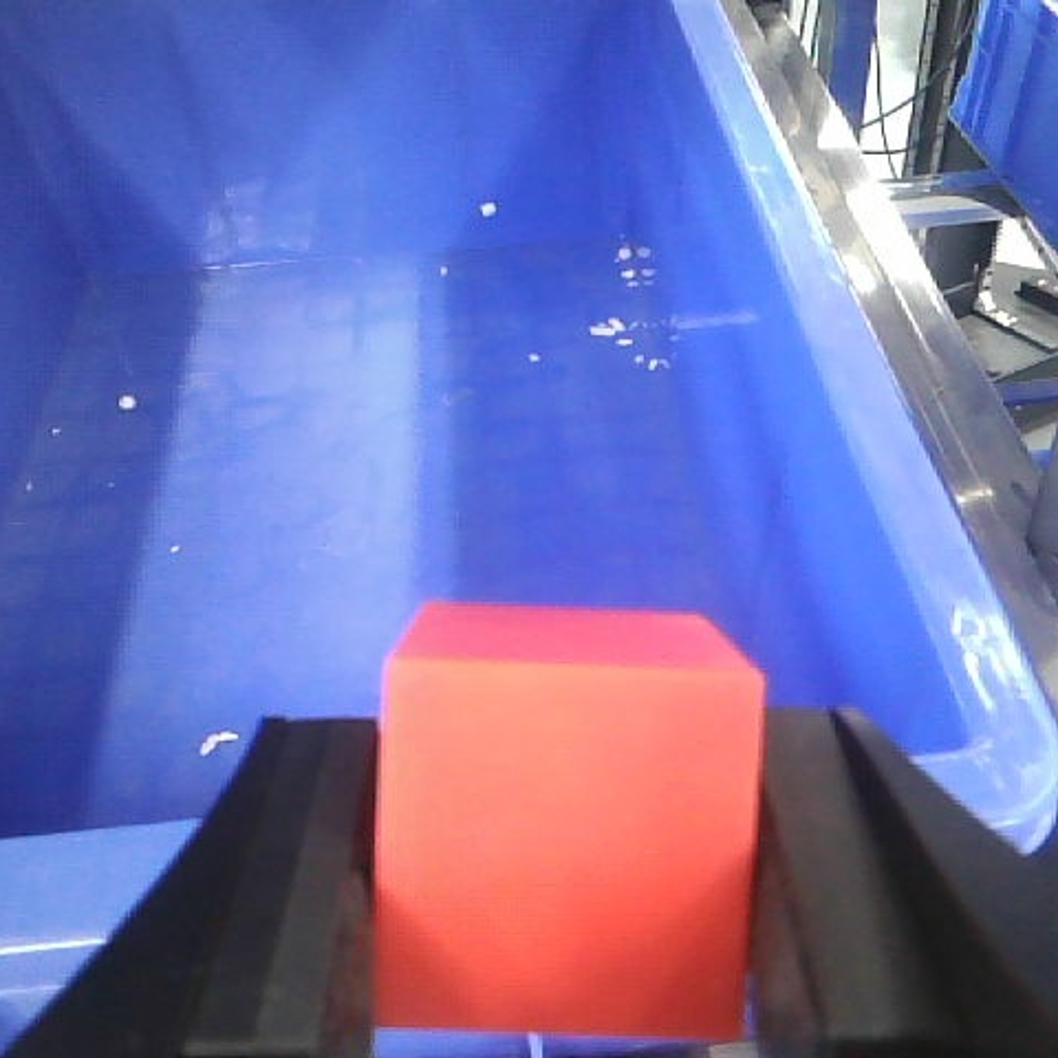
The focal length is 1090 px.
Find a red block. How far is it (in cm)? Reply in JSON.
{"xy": [569, 816], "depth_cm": 9.5}
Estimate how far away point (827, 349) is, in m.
0.293
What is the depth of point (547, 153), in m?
0.598
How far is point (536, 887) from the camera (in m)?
0.096
